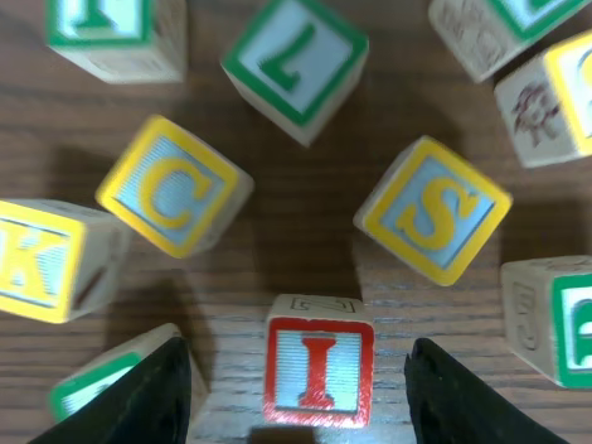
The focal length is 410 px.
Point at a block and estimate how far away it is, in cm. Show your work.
Location: (433, 211)
Edge pixels: (399, 256), (468, 163)
Span in the image = √((468 − 399)² + (256 − 163)²) = 116 px
True span ≈ 3.1 cm
Depth = focal length × true span / span in the image = 410 × 3.1 / 116 = 11.0 cm
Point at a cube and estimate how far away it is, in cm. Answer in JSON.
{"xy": [587, 331], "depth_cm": 10.7}
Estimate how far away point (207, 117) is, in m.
0.142
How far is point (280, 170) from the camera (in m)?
0.141
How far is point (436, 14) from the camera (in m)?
0.132
